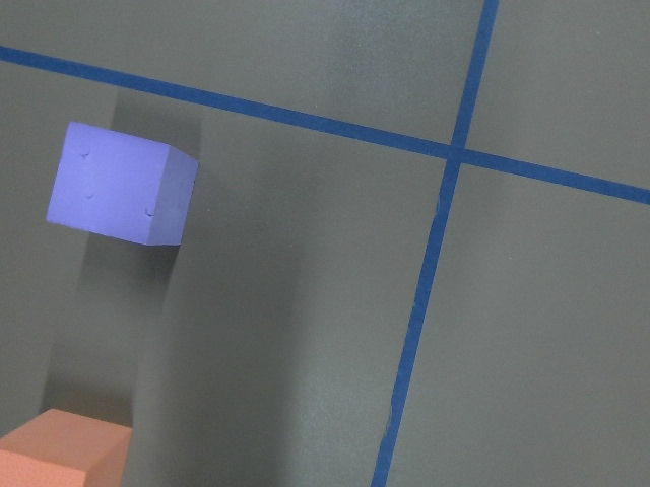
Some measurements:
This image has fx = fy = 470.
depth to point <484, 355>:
32.7 centimetres
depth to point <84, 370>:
33.0 centimetres
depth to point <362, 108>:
32.8 centimetres
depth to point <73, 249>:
33.1 centimetres
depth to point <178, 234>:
32.1 centimetres
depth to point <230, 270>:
32.9 centimetres
